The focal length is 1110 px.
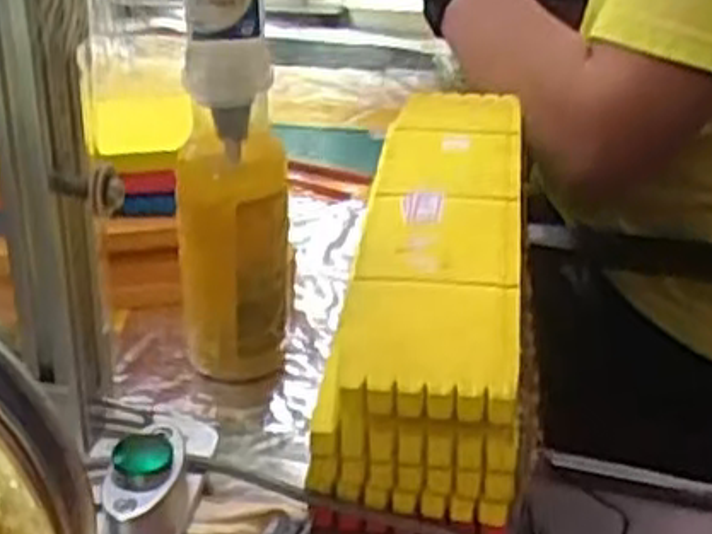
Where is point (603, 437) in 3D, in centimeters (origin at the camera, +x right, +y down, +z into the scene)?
(24.4, 17.2, 113.0)

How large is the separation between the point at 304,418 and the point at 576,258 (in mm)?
552

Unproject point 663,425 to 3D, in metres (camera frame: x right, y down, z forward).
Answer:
(0.299, 0.158, 1.125)

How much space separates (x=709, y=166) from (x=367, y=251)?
498mm

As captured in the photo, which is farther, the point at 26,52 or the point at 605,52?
the point at 605,52

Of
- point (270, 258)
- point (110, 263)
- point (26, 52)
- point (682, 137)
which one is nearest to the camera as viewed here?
point (26, 52)

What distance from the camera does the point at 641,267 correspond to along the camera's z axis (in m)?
1.026

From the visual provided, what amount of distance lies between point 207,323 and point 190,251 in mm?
40

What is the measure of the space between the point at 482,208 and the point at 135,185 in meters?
0.189

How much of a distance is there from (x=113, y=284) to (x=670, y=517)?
2.863 ft

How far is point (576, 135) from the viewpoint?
0.867m

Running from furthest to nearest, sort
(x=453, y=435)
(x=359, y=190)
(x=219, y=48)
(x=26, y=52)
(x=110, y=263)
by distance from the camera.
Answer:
(x=359, y=190) > (x=110, y=263) > (x=219, y=48) > (x=453, y=435) > (x=26, y=52)

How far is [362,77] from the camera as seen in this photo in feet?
3.432

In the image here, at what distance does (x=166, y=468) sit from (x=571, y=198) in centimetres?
60.3

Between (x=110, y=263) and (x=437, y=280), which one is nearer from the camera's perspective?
(x=437, y=280)

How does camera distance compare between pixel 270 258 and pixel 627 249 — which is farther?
pixel 627 249

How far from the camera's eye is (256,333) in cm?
56.1

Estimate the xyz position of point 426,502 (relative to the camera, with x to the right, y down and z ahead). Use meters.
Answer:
(0.028, 0.096, 0.451)

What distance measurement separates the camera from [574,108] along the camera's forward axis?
841mm

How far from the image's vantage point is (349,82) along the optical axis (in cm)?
103.6

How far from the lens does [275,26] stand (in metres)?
1.156

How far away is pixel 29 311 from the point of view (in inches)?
16.74

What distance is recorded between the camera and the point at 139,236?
2.000 feet
